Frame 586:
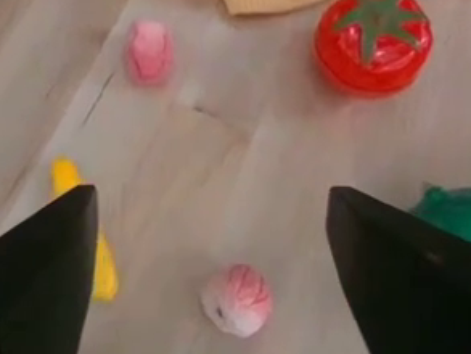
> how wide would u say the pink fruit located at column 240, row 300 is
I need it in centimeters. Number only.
2.9
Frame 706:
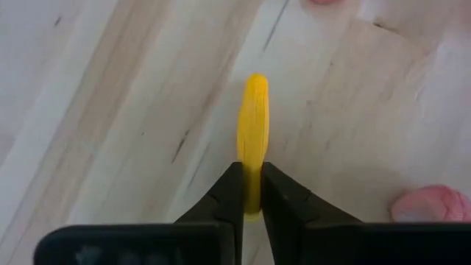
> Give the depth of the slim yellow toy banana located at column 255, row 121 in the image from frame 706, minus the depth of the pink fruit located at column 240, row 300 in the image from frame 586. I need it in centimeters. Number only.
-10.8
